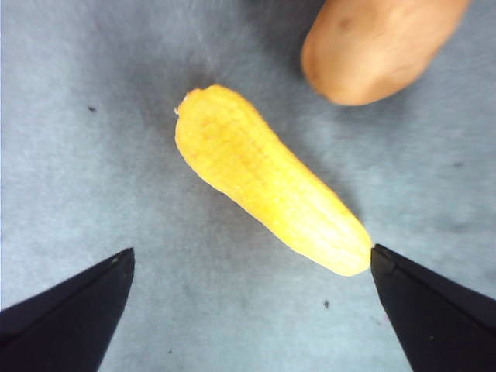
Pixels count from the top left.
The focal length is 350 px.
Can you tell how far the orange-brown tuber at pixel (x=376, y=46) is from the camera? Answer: 0.154m.
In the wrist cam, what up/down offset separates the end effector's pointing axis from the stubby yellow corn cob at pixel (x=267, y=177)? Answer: Up 0.016m.
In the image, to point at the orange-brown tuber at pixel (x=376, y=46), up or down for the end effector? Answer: Up.
